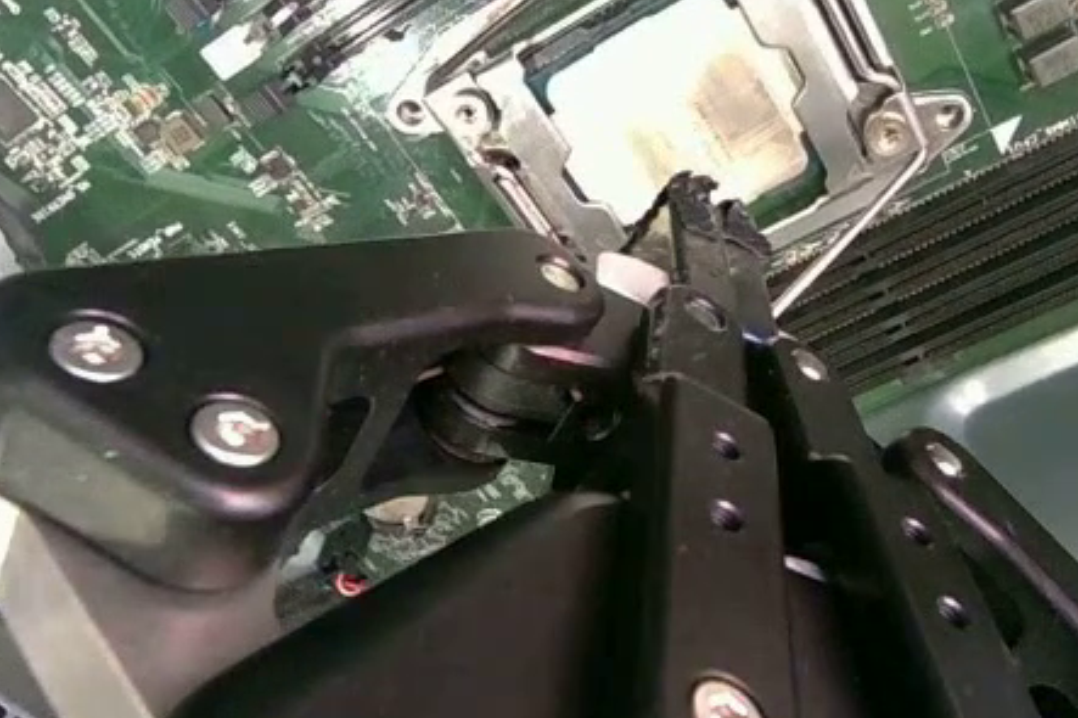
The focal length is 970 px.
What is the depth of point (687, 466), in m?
0.09
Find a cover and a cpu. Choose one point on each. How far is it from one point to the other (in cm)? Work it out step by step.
Cover: at (828, 35), depth ~ 18.2 cm
Cpu: at (670, 101), depth ~ 18.7 cm
Offset across the image ~ 3.2 cm
Depth offset = 18.7 - 18.2 = 0.5 cm
Distance = sqrt(offset across the image**2 + depth offset**2) = sqrt(3.2**2 + 0.5**2) = 3.2 cm
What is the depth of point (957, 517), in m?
0.11
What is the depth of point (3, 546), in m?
0.07
